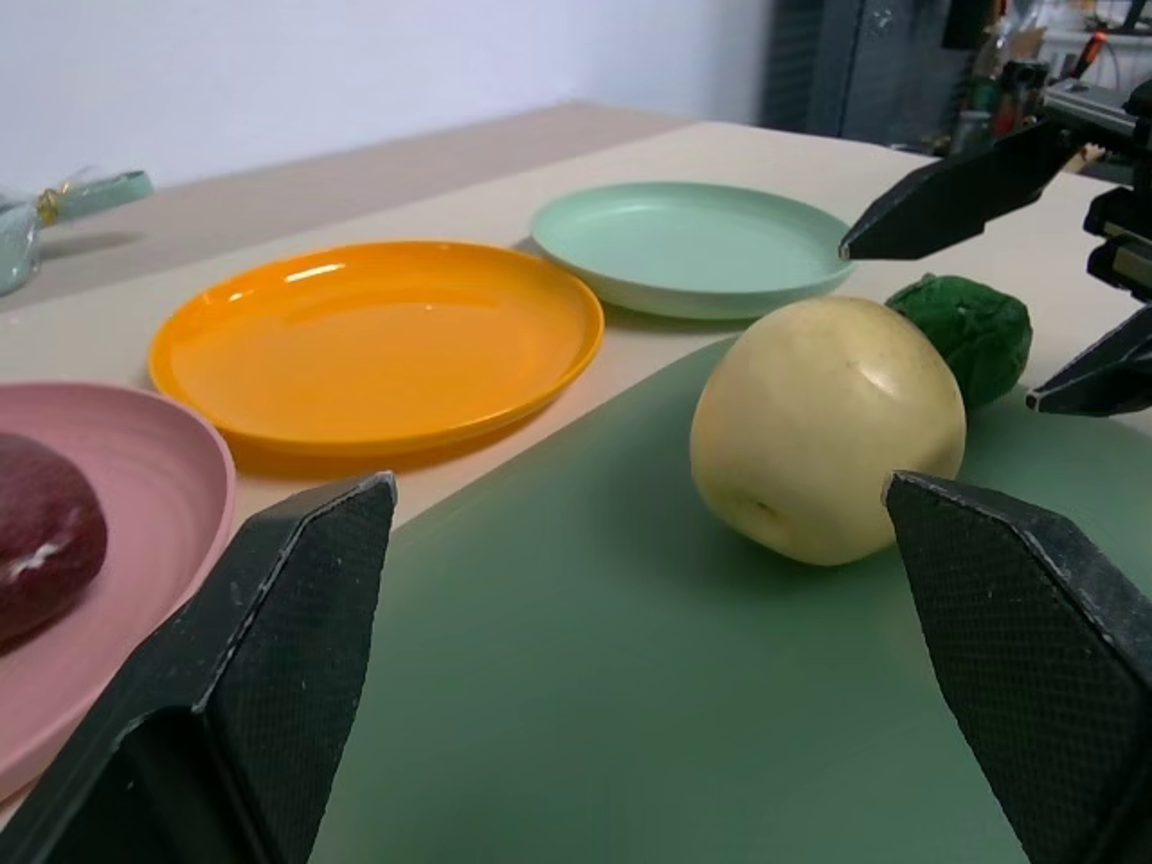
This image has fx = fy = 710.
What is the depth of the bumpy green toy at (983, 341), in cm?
26.6
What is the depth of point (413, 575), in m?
0.209
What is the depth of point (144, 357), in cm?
33.2
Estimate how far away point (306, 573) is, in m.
0.071
